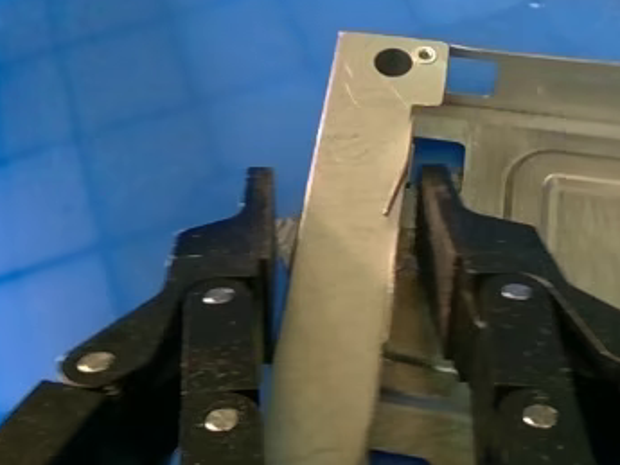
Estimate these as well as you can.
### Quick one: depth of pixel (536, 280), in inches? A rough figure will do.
about 5 in

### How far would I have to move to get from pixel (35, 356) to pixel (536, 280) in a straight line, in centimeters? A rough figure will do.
about 11 cm

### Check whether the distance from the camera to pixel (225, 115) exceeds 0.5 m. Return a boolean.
false

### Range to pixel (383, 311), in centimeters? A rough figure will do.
about 15 cm

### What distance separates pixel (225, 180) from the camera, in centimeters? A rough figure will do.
about 20 cm

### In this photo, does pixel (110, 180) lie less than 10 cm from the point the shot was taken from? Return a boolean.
false

